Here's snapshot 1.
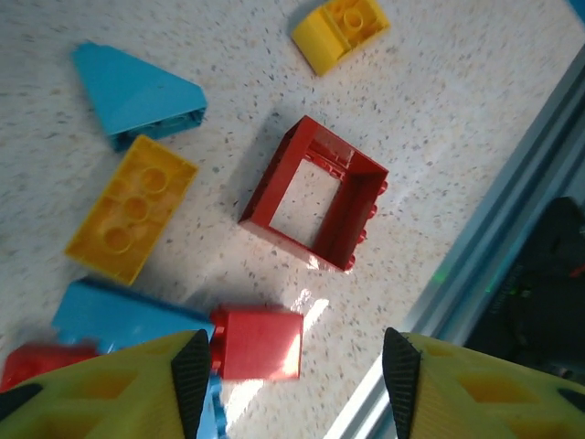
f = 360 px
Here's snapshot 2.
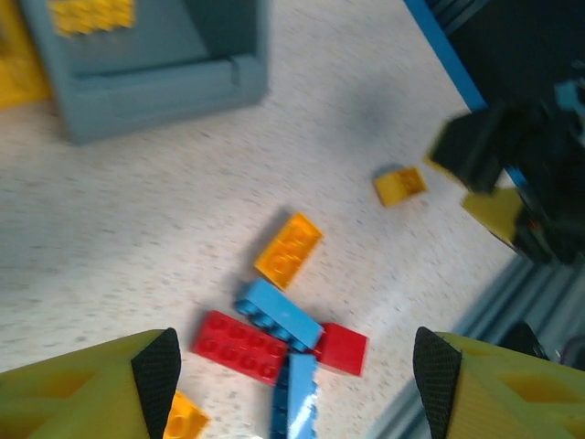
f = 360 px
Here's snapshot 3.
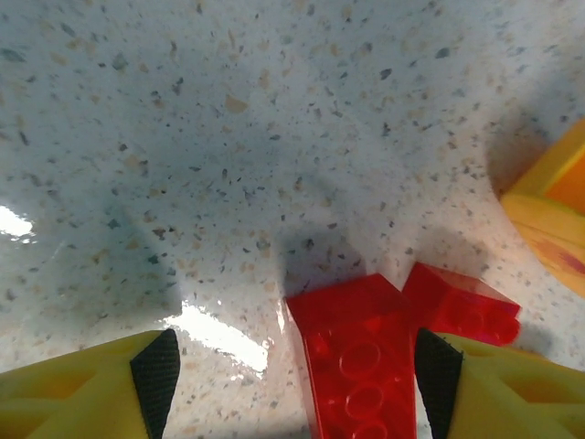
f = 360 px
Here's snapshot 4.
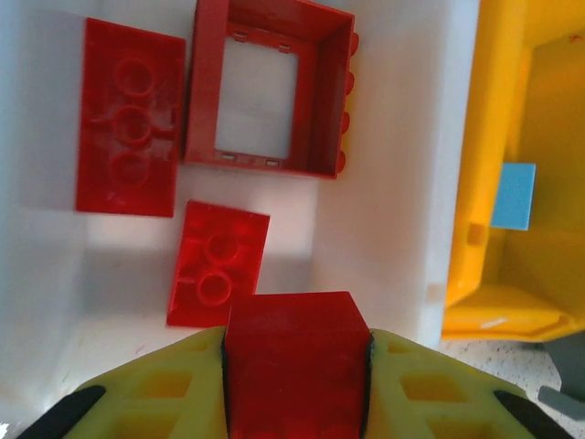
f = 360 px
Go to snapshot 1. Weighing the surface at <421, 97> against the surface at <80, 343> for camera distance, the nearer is the surface at <80, 343>.
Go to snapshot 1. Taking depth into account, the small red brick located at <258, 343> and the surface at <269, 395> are 0.05 meters apart.
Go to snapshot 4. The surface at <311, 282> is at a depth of 0.17 meters.
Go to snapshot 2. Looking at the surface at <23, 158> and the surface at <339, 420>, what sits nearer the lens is the surface at <23, 158>.
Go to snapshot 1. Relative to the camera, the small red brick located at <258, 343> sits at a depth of 0.17 meters.
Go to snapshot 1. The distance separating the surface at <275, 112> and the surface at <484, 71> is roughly 0.18 meters.
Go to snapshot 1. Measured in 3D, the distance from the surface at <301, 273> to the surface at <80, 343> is 0.12 meters.
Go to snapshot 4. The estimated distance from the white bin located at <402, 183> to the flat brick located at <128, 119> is 0.09 meters.
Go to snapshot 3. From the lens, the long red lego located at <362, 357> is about 0.10 meters away.
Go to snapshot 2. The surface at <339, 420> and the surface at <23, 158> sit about 0.31 meters from each other.
